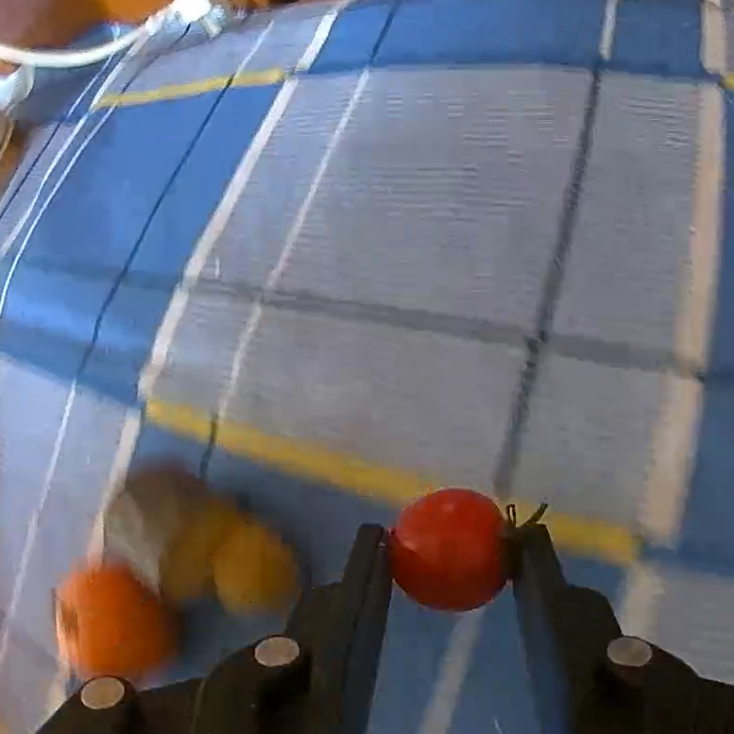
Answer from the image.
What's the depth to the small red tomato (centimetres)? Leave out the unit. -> 11
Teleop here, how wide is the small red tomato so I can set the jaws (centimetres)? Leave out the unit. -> 2
